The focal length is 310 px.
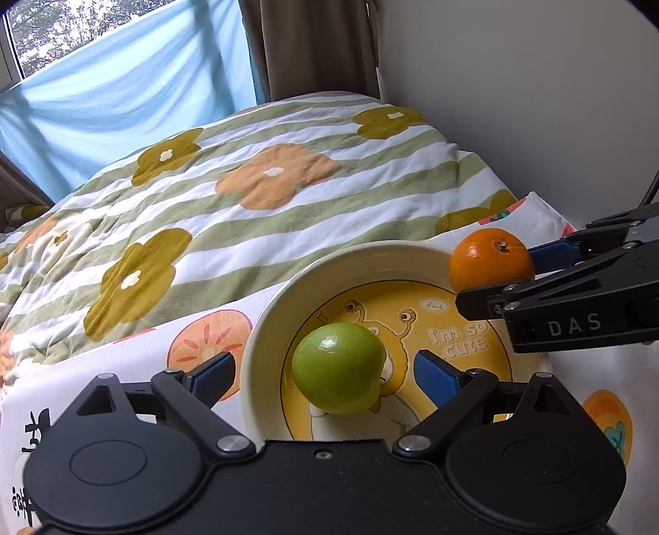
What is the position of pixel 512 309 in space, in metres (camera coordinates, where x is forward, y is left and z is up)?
(0.099, -0.071, -0.009)

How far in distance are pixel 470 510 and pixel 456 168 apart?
28.09 inches

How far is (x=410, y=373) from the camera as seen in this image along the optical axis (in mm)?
198

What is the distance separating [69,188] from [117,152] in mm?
332

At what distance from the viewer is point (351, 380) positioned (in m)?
0.152

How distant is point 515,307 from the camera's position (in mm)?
100

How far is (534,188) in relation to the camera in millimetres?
680

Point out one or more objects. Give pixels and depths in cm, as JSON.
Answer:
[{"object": "round green fruit", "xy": [339, 367], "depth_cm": 15.2}, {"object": "cream cartoon-printed bowl", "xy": [264, 329], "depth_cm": 20.2}]

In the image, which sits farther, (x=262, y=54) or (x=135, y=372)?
(x=262, y=54)

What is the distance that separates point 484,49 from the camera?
57.5 centimetres

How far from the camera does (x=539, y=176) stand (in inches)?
25.40

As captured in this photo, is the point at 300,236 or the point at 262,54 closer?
the point at 300,236

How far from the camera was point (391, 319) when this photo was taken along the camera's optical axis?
0.226 metres

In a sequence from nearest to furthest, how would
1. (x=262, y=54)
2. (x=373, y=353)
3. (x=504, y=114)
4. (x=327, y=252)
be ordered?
(x=373, y=353), (x=327, y=252), (x=504, y=114), (x=262, y=54)

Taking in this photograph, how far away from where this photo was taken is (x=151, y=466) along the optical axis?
1.88 inches

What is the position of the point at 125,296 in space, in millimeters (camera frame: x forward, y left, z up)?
(523, 399, -22)

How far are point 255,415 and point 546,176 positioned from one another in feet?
2.823

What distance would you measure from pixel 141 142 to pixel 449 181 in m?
1.320
